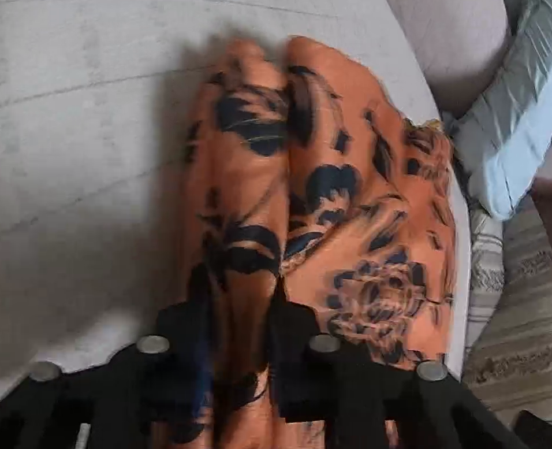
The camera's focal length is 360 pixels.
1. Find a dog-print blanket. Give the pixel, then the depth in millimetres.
dog-print blanket not visible
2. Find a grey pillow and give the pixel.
515,100
